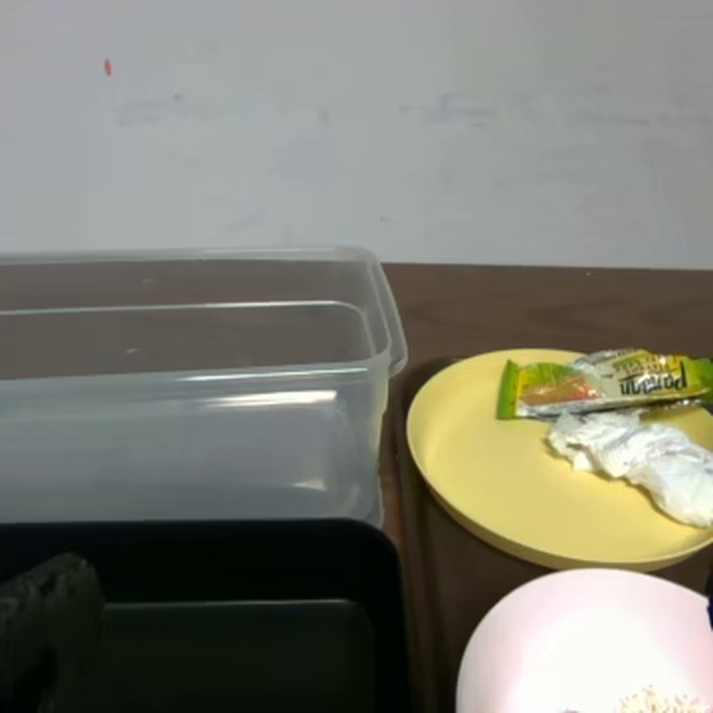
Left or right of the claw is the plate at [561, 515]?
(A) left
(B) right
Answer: B
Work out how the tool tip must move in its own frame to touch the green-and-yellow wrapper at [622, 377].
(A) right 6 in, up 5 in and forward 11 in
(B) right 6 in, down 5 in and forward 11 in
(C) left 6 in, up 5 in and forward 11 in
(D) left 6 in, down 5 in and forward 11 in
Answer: B
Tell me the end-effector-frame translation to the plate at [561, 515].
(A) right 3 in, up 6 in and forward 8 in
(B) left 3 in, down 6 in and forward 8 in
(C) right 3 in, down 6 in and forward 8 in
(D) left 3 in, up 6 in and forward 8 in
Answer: C
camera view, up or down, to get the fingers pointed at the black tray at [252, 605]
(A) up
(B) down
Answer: B
